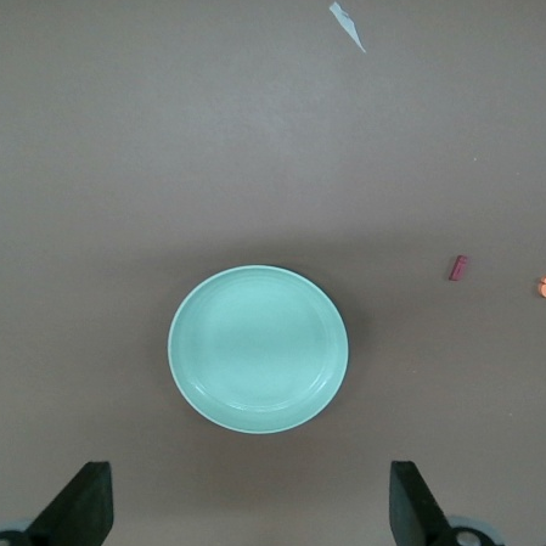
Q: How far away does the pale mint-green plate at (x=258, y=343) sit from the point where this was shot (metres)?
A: 0.537 m.
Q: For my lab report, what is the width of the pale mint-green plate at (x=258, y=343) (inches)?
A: 7.7 in.
